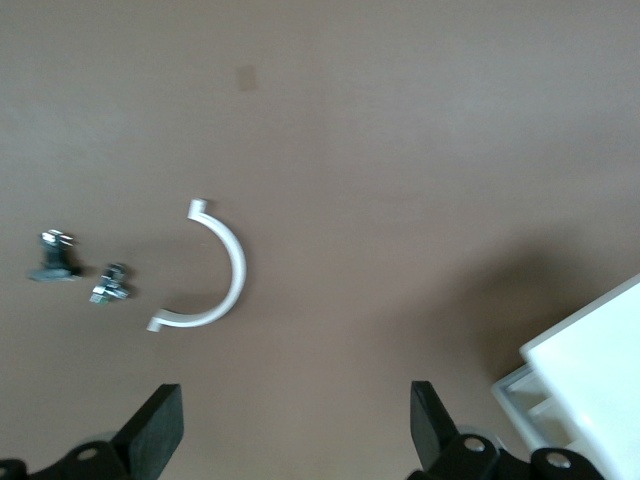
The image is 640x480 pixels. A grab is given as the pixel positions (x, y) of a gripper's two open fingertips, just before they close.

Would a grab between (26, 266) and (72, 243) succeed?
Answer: Yes

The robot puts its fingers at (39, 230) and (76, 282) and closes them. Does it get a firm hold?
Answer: Yes

